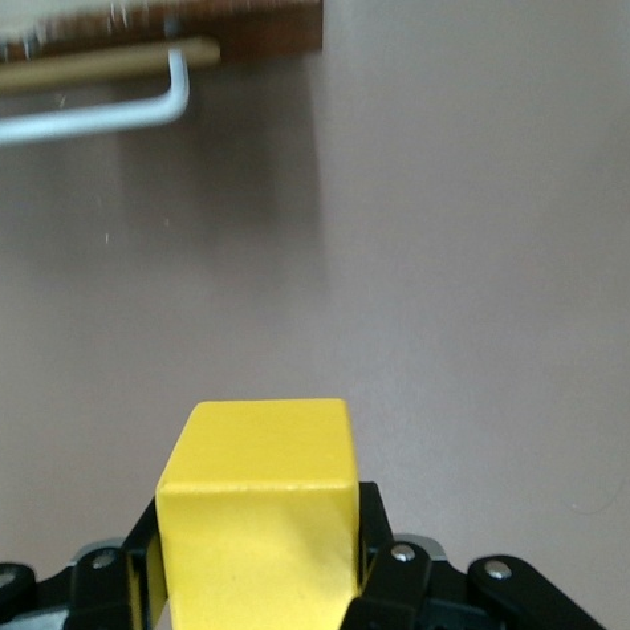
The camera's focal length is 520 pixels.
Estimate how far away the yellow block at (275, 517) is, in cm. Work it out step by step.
Real size: about 4.9 cm
Opposite edges: (158, 517), (358, 517)
Size in the image = 358 - 158 = 200 px
Distance = focal length * real size / size in the image = 520 * 4.9 / 200 = 12.7 cm
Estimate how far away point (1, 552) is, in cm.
47.9
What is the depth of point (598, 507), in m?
0.445
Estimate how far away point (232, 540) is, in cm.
12.5
